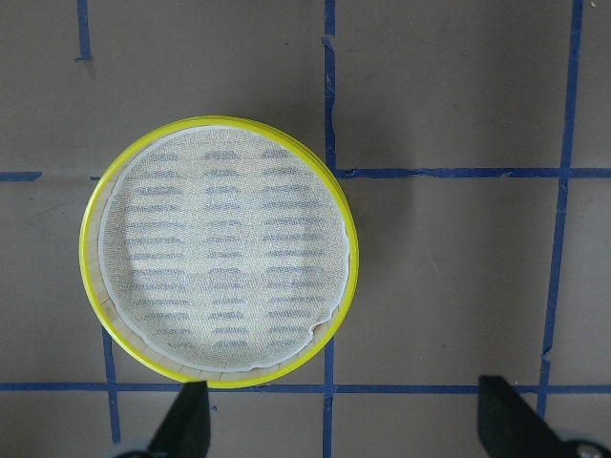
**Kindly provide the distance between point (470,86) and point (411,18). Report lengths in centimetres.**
Approximately 9 cm.

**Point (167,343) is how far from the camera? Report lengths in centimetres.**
Estimated at 39 cm.

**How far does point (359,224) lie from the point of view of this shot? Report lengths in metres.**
0.47 m.

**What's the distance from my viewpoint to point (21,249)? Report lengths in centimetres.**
That's 48 cm.

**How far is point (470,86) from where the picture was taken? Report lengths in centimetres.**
Roughly 44 cm.

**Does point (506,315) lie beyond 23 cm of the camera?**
Yep

